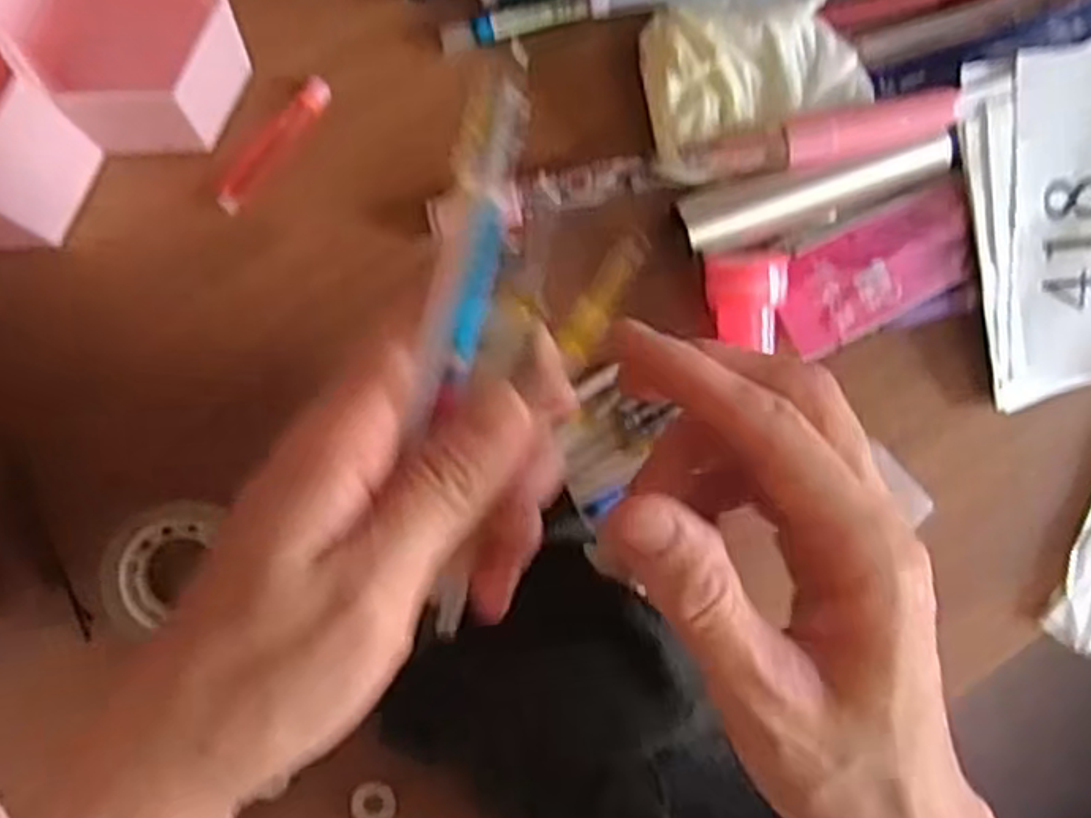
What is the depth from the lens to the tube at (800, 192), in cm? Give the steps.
Opposite edges: (684, 229), (952, 165)
Actual size parallel to the image plane: about 9.1 cm
Size in the image = sqrt((952 - 684)^2 + (229 - 165)^2) = 276 px
Focal length: about 1040 px
Depth = focal length * actual size / size in the image = 1040 * 9.1 / 276 = 34.3 cm
